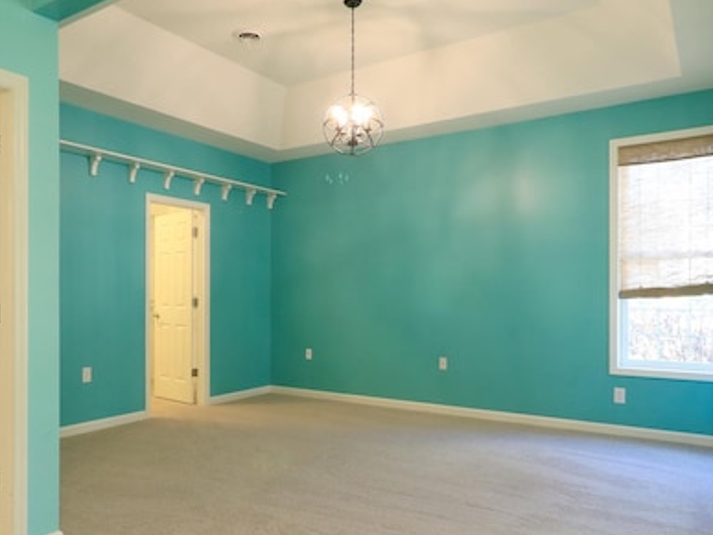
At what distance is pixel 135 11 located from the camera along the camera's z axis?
441 centimetres

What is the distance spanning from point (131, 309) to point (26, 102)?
122 inches

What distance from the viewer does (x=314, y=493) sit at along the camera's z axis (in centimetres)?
340

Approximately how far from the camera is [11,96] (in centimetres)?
243

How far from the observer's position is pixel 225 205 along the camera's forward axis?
250 inches

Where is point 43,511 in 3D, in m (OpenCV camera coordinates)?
(-1.42, 1.10, 2.45)

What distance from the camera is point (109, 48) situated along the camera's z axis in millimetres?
4415

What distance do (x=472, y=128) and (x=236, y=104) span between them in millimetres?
2286

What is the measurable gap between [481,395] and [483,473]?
1786 millimetres

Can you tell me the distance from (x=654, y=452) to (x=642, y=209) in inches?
76.6

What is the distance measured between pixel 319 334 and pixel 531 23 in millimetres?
3639

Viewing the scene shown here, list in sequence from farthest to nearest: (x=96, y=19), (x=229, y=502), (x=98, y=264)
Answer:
(x=98, y=264)
(x=96, y=19)
(x=229, y=502)

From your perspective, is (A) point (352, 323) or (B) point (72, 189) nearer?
(B) point (72, 189)

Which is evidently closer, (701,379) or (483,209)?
(701,379)

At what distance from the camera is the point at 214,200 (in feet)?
20.3

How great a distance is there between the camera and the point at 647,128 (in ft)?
16.6

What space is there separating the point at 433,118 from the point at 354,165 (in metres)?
1.18

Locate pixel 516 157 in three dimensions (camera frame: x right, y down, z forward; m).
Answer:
(1.44, -0.99, 5.56)

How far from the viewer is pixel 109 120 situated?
510 cm

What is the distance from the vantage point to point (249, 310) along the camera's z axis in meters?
6.66

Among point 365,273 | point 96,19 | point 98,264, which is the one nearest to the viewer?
point 96,19

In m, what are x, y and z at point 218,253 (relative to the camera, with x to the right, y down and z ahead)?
(-1.52, -0.15, 6.26)

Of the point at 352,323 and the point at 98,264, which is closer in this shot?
the point at 98,264
